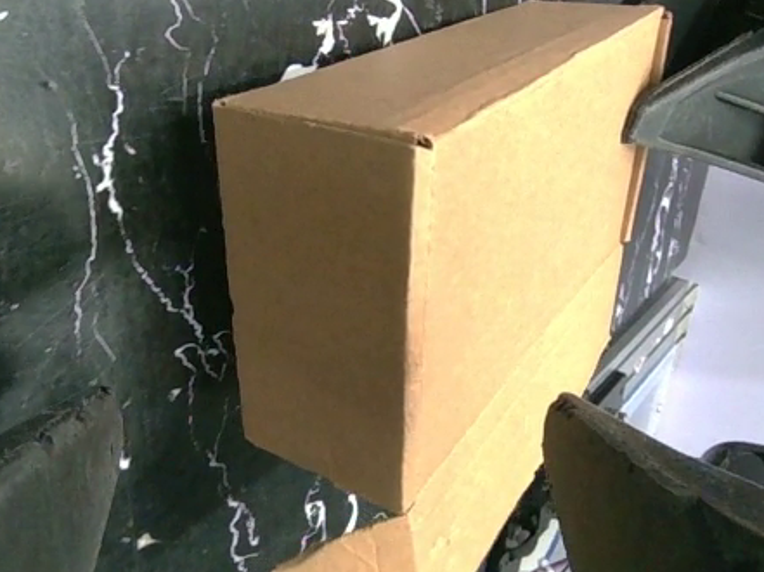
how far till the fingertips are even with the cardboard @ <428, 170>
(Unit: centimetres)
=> 2.9
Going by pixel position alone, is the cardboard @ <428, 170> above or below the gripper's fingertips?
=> above
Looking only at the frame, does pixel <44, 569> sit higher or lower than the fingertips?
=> lower
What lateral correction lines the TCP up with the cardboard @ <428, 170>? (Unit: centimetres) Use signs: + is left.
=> -1.9
